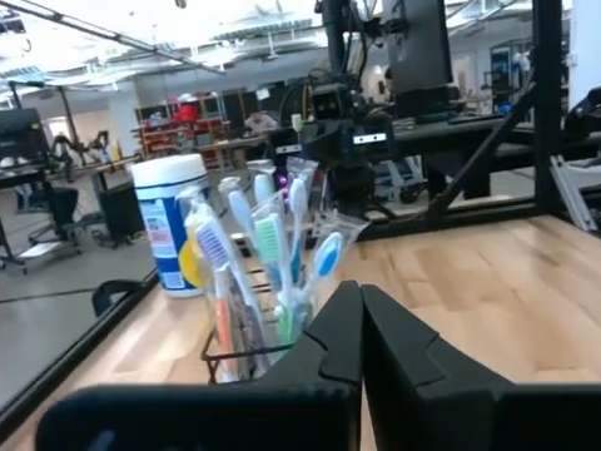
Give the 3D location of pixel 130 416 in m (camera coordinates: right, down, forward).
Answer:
(-0.015, 0.017, 0.036)

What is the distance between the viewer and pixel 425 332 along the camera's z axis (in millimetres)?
75

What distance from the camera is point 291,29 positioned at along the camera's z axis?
393.0cm

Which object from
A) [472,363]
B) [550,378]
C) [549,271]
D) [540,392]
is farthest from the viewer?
[549,271]

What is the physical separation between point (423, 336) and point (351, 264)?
401mm

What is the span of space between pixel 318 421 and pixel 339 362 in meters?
0.030

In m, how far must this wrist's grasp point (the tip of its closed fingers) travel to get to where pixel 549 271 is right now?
0.356

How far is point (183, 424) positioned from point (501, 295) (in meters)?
0.379

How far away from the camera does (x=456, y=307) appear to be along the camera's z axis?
1.162 feet

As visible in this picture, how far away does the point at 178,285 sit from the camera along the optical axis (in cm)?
46.0

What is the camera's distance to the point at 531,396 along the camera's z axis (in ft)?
0.110

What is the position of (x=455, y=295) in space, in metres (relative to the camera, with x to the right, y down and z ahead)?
(0.145, 0.065, 0.372)

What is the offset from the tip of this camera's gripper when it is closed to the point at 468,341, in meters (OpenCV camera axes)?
(0.115, 0.070, 0.198)

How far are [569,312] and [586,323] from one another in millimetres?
18

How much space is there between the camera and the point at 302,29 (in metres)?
3.929

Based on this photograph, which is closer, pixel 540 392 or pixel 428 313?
pixel 540 392

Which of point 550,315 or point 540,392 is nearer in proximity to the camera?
point 540,392

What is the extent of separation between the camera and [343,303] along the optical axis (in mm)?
90

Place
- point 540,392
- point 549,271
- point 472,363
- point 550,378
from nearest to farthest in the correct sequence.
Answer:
point 540,392
point 472,363
point 550,378
point 549,271

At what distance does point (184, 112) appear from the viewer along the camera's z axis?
3.911 meters

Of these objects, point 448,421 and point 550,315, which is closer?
point 448,421

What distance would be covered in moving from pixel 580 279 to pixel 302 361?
1.286 ft

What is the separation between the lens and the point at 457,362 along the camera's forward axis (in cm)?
6.3

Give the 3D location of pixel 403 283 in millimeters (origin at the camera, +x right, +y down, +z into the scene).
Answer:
(106, 59, 408)

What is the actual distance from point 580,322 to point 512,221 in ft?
0.777

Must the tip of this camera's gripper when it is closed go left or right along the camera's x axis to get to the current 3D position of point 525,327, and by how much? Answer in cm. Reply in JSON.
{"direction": "right", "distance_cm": 16.2}

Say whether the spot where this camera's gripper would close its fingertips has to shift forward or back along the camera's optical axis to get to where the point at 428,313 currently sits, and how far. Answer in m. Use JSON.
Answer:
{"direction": "forward", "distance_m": 0.243}
